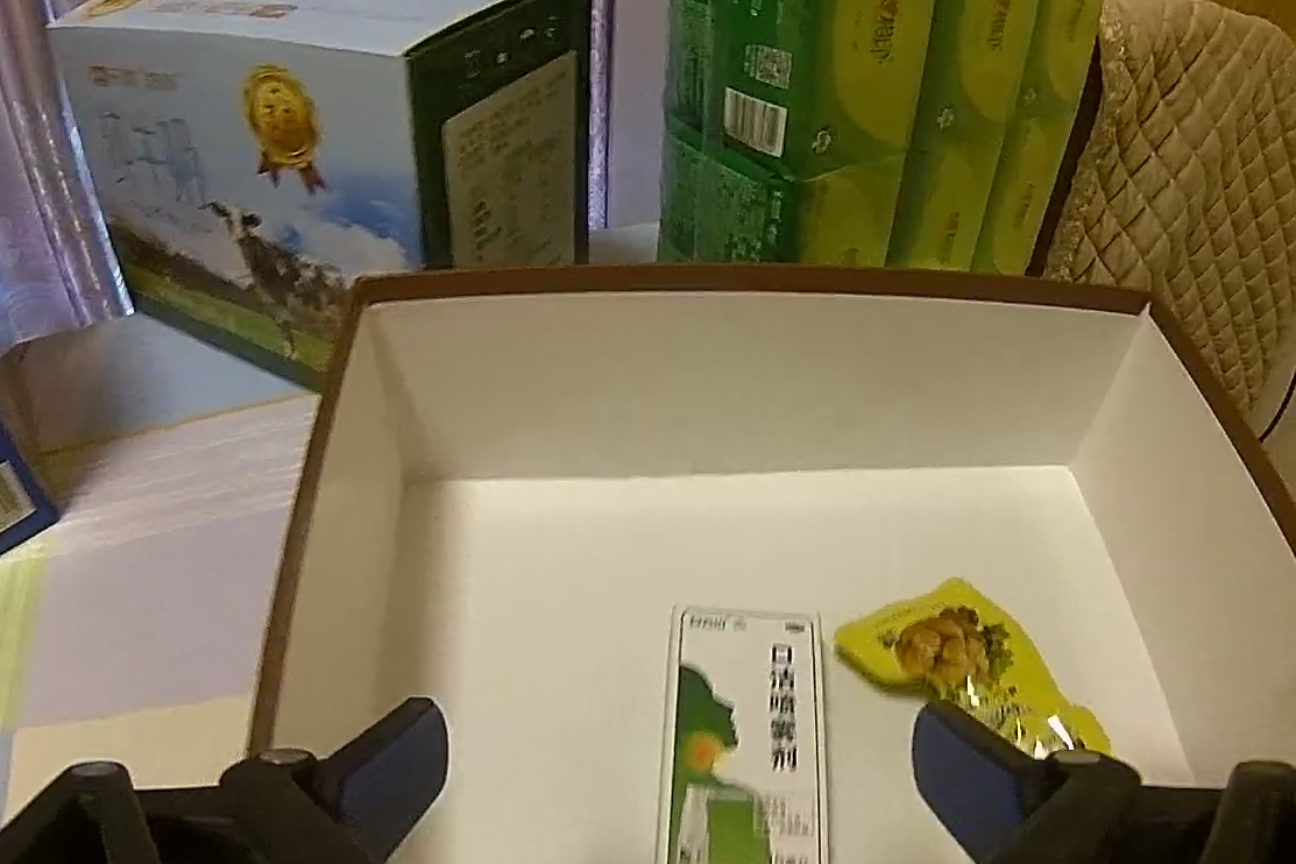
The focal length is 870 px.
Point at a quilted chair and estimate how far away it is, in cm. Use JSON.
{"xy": [1206, 149], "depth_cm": 55.0}
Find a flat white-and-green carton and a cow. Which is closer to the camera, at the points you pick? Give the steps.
Flat white-and-green carton: pixel (746, 766), depth ≈ 28.2 cm
Cow: pixel (282, 276), depth ≈ 36.5 cm
Comparison: 28.2 < 36.5
Closer to the camera: flat white-and-green carton
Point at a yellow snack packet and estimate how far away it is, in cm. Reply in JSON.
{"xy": [950, 656], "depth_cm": 33.1}
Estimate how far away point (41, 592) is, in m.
0.327
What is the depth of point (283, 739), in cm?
20.0
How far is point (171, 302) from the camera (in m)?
0.430
